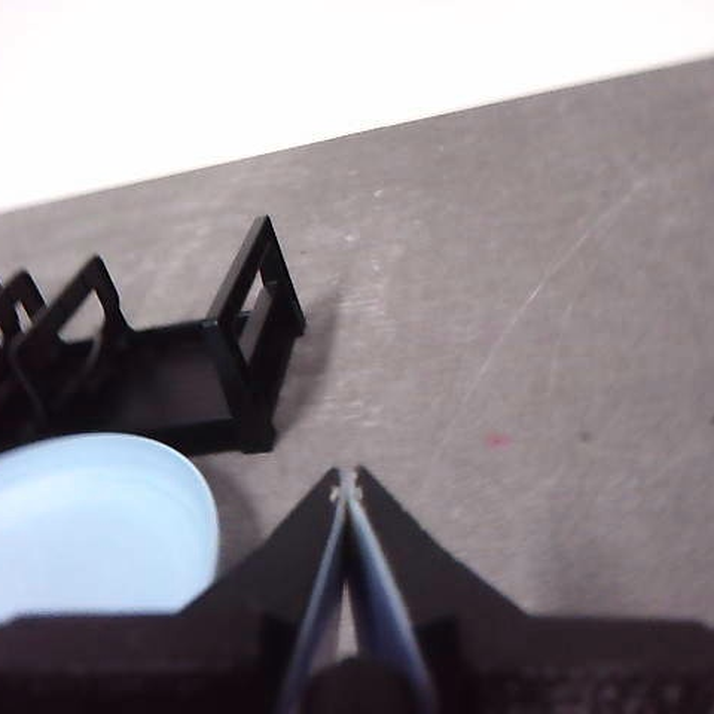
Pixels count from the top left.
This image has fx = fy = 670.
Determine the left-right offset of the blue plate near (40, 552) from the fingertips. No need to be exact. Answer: 15 cm left
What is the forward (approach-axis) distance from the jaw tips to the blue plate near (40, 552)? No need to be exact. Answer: approx. 15 cm
